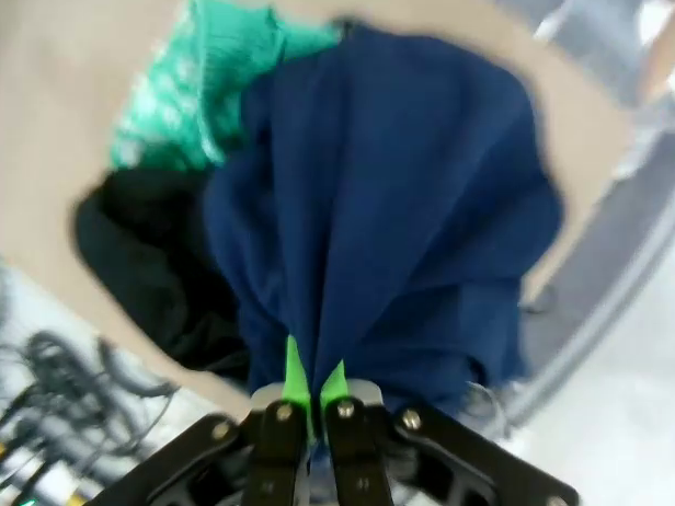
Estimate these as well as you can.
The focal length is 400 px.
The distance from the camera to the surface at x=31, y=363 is 25.9 in.
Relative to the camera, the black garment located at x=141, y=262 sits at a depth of 9.8 in.
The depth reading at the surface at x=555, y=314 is 54.0 in.
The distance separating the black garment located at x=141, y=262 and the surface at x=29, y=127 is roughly 13.8 in.
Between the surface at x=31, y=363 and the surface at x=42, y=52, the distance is 25.3 in.
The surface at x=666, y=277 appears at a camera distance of 45.1 in.
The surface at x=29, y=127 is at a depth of 15.4 in.
